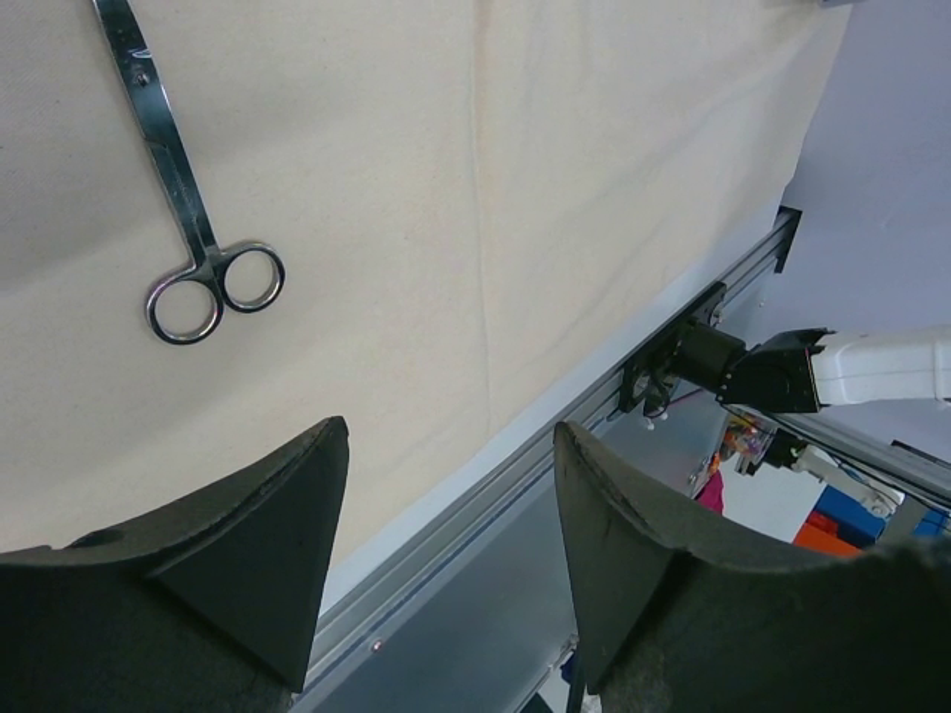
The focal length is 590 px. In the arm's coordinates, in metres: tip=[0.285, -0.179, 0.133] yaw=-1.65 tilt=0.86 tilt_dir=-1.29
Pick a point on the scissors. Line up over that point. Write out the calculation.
Scissors: pixel (210, 266)
Spot straight below the gripper: (230, 283)
Gap right in the image: about -0.006 m
Gap up in the image: about 0.010 m
Image right, in the arm's axes = (cos(yaw), sin(yaw)) = (cos(-1.65), sin(-1.65)) = (-0.079, -0.997)
Image up, in the arm's axes = (-sin(yaw), cos(yaw)) = (0.997, -0.079)
Move = gap right * image right + gap up * image up = -0.006 * (-0.079, -0.997) + 0.010 * (0.997, -0.079) = (0.010, 0.005) m
Target = tip + move = (0.285, -0.179) + (0.010, 0.005) = (0.295, -0.174) m
Length of the move = sqrt(0.010^2 + 0.005^2) = 0.011 m
Lined up before the move (within 0.02 m)? 0.011 < 0.02, so yes
